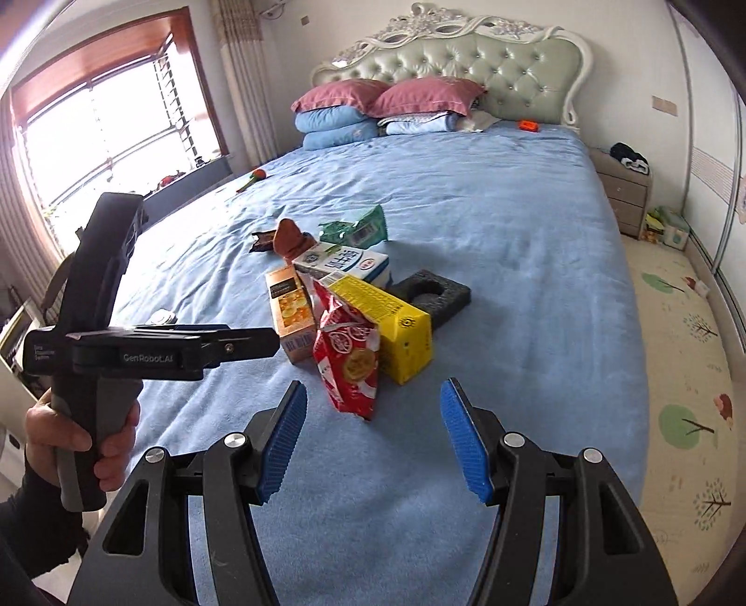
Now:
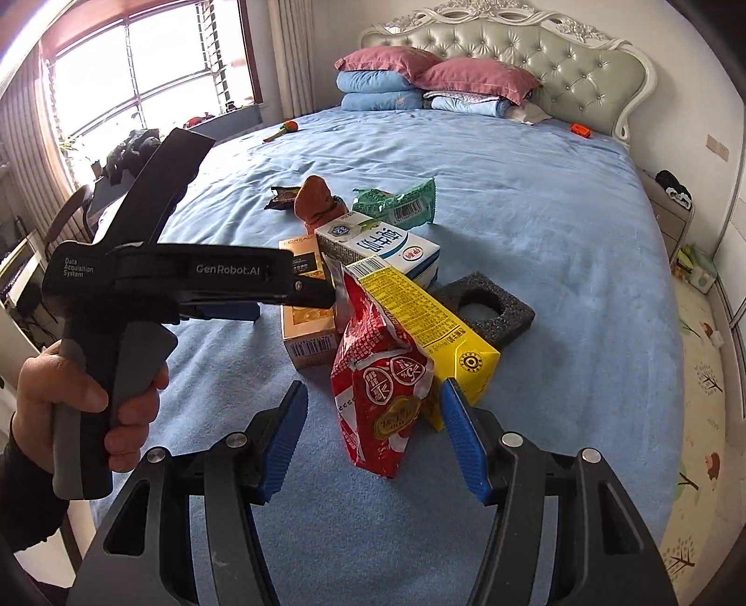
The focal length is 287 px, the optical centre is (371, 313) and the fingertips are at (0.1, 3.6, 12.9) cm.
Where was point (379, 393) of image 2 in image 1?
[341, 346]
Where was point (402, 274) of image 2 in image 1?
[358, 279]
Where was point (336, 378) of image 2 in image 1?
[317, 352]
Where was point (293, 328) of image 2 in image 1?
[284, 329]
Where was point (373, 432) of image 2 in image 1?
[343, 375]
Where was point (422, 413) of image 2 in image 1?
[382, 367]
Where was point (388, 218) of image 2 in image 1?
[348, 242]
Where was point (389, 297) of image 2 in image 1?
[348, 294]
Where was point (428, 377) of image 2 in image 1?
[375, 335]
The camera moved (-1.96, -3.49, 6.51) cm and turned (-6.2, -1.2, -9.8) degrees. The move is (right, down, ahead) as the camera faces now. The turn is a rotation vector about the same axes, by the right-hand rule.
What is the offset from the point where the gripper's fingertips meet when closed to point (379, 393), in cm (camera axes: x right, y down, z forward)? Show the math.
Same point in image 1: (341, 346)
Lens distortion: small
Corrected for the turn = (341, 346) rotated by (6.2, 1.2, 9.8) degrees = (345, 310)
Parallax in y = 310 - 393 = -83 px
Pixels from centre = 310 - 313 = -3 px
Depth = (focal length * move down - pixels from centre * move ahead) / parallax = (287 * (-3.49) - (-3) * 6.51) / (-83) = (-1001.63 - (-19.53)) / (-83) = -982.1 / (-83) = 11.8 cm
Right of the camera = (x - centre x) * depth / focal length = (379 - 371) * 11.8 / 287 = 0.3 cm
Down from the camera = (y - centre y) * depth / focal length = (393 - 313) * 11.8 / 287 = 3.3 cm
From the fingertips = (right, down, depth) - fingertips = (0.3, 3.3, 11.8) - (0.1, 3.6, 12.9) = (0.2, -0.3, -1.1) cm
Between the fingers? yes
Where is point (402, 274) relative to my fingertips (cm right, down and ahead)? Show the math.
Same point in image 1: (358, 279)
Lens distortion: small
Corrected for the turn = (358, 279) rotated by (6.2, 1.2, 9.8) degrees = (373, 246)
Parallax in x = 373 - 402 = -29 px
Pixels from centre = 373 - 371 = 2 px
Depth = (focal length * move right - pixels from centre * move ahead) / parallax = (287 * (-1.96) - 2 * 6.51) / (-29) = (-562.52 - 13.02) / (-29) = -575.54 / (-29) = 19.8 cm
Right of the camera = (x - centre x) * depth / focal length = (402 - 371) * 19.8 / 287 = 2.1 cm
Down from the camera = (y - centre y) * depth / focal length = (274 - 313) * 19.8 / 287 = -2.7 cm
From the fingertips = (right, down, depth) - fingertips = (2.1, -2.7, 19.8) - (0.1, 3.6, 12.9) = (2.0, -6.3, 6.9) cm
Between the fingers? no
